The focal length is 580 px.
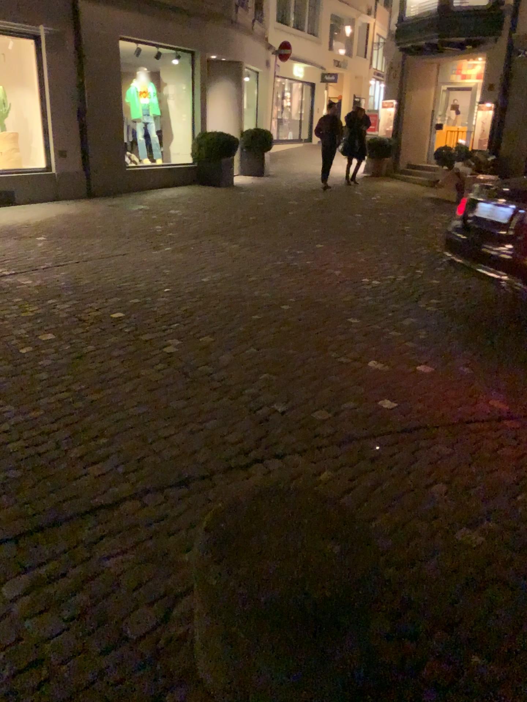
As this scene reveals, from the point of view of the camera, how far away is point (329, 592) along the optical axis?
1.38 metres

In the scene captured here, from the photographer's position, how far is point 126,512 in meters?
2.26

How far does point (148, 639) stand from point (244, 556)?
0.50 meters

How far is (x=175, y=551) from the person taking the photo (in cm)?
207

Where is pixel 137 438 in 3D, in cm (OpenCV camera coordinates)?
(-60, 46, 279)

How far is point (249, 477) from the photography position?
2.54 m

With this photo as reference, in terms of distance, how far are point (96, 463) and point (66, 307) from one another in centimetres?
226

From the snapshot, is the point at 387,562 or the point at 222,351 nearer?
the point at 387,562

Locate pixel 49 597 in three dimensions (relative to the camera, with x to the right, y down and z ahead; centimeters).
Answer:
(-68, 81, 184)

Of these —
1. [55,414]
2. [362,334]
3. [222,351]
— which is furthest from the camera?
[362,334]

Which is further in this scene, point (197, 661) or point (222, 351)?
point (222, 351)

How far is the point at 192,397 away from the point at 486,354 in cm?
208

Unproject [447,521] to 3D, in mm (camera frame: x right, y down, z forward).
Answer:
(720, 693, 2254)

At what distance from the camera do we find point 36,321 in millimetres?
4238

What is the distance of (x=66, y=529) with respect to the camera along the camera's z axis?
2.16 metres

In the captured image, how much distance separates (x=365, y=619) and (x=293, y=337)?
2.73 meters

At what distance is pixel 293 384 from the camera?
3432 millimetres

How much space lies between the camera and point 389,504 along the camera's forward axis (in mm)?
2355

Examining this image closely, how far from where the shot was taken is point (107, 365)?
140 inches

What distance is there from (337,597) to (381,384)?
2.17 metres

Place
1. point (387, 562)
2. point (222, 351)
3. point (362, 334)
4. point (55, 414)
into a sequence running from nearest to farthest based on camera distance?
point (387, 562), point (55, 414), point (222, 351), point (362, 334)

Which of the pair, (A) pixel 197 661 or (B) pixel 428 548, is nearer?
(A) pixel 197 661

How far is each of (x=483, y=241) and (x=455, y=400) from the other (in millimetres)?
1748
